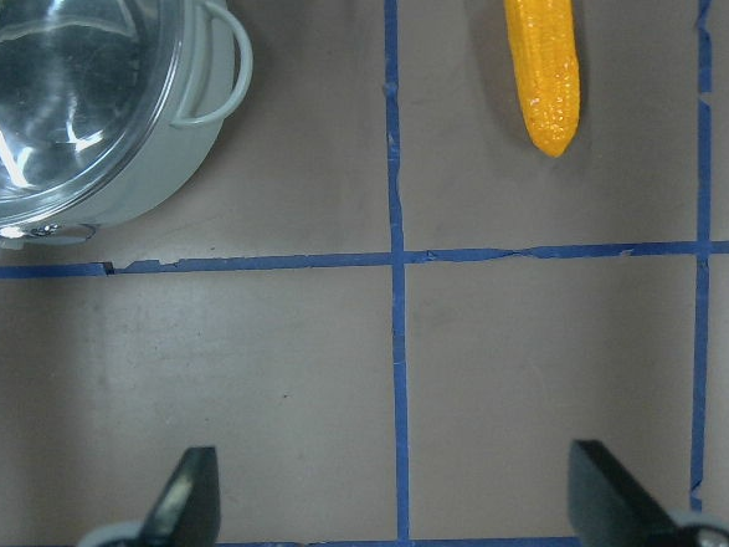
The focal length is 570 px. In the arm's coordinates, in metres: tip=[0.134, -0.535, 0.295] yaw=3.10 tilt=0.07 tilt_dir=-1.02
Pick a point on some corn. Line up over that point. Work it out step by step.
Corn: at (538, 9)
Where the gripper would land: (379, 309)
Error right in the image ≈ 0.114 m
Error up in the image ≈ 0.216 m
Image right, in the arm's axes = (cos(yaw), sin(yaw)) = (cos(3.10), sin(3.10)) = (-0.999, 0.042)
Image up, in the arm's axes = (-sin(yaw), cos(yaw)) = (-0.042, -0.999)
Move = error right × image right + error up × image up = 0.114 × (-0.999, 0.042) + 0.216 × (-0.042, -0.999) = (-0.123, -0.211) m
Goal = tip + move = (0.134, -0.535) + (-0.123, -0.211) = (0.011, -0.746) m
Length of the move = √((-0.123)² + (-0.211)²) = 0.244 m
Lined up already (within 0.02 m)? 0.244 ≥ 0.02, so no
